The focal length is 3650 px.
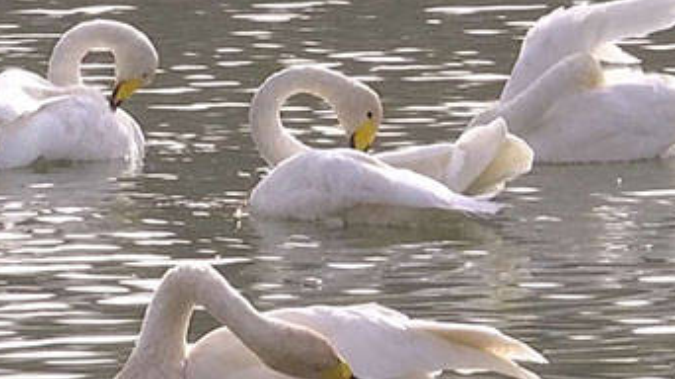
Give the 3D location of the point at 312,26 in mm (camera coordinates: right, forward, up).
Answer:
(-195, 28849, 1285)

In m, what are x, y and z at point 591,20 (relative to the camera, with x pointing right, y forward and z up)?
(1.63, 23.51, 1.09)

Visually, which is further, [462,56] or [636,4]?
[462,56]

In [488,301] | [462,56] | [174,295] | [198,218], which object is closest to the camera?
[174,295]

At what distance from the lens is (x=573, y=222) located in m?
20.4

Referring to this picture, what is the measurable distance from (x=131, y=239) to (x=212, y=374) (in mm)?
5343

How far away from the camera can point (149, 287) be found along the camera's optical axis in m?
17.9

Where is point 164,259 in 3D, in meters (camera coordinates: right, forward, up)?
(-0.90, 18.97, -0.36)

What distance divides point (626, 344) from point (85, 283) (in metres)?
3.32

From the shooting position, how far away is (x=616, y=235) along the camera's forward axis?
19.7m

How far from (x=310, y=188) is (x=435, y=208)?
78cm

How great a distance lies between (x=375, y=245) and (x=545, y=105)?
11.6ft

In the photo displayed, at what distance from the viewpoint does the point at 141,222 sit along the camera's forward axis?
20.4 m

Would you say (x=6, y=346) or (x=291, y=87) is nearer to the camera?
(x=6, y=346)

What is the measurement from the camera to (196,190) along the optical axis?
21.9 metres

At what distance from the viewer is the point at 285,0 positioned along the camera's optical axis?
3081 cm

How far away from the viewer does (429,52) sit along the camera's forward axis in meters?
27.6

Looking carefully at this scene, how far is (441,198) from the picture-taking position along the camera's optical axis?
20033 millimetres

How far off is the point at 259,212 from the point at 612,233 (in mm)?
2098

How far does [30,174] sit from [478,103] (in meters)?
3.49

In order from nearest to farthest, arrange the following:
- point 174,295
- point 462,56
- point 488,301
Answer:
point 174,295 < point 488,301 < point 462,56

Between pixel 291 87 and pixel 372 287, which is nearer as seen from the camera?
pixel 372 287

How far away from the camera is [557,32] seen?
2358 centimetres
